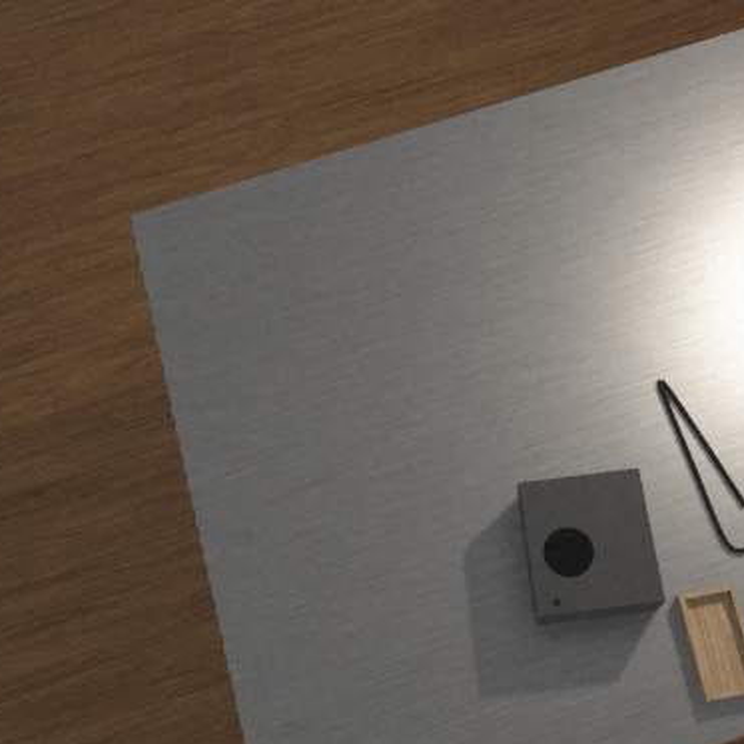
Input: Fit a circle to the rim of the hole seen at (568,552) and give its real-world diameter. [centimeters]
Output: 4.2cm
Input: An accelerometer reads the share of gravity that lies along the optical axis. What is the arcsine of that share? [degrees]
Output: 65°
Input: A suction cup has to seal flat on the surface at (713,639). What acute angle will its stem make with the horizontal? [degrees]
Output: 90°
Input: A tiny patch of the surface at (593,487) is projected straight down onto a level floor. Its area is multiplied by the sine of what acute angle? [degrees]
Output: 90°
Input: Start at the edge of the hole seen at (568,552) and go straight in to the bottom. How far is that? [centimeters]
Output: 3.9cm
